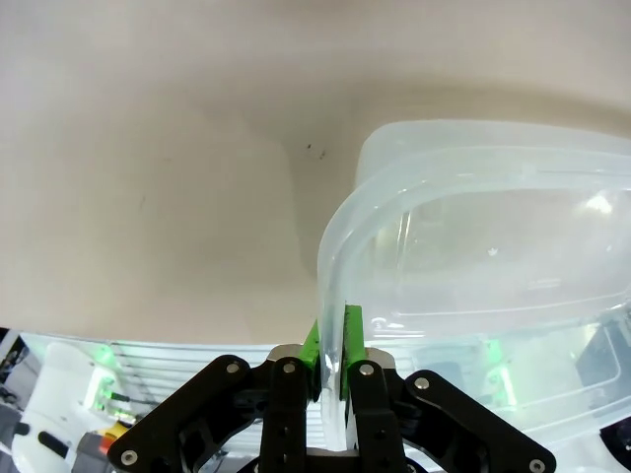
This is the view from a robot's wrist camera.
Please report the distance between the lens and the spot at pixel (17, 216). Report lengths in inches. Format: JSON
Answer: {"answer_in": 7.8}
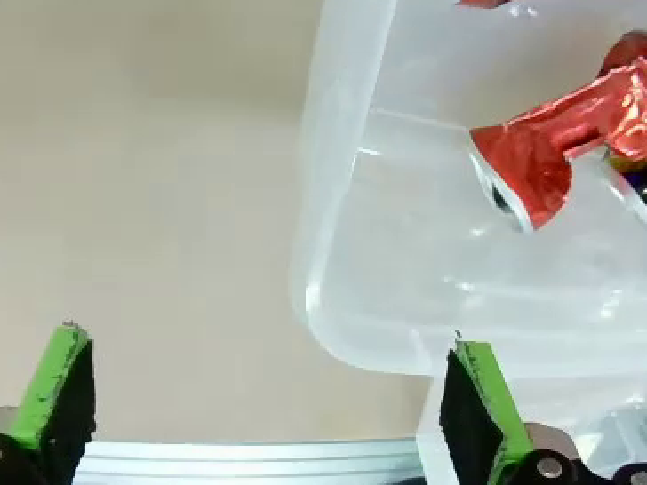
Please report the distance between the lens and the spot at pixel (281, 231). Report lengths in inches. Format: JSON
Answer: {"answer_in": 16.5}
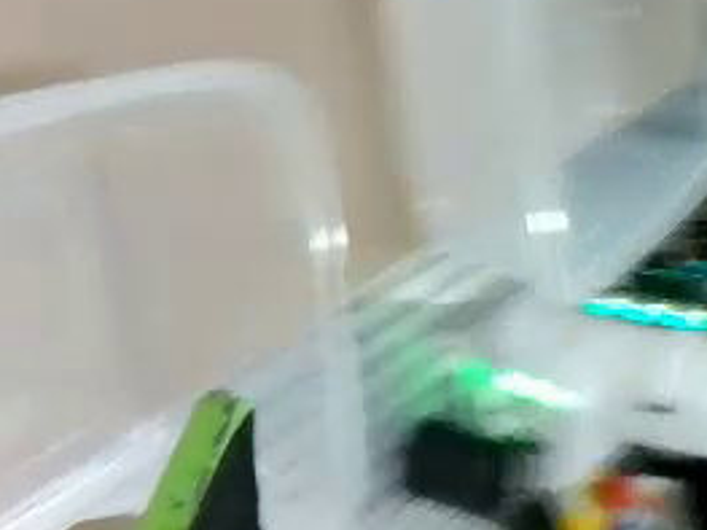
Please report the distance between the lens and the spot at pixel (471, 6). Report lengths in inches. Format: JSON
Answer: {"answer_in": 19.9}
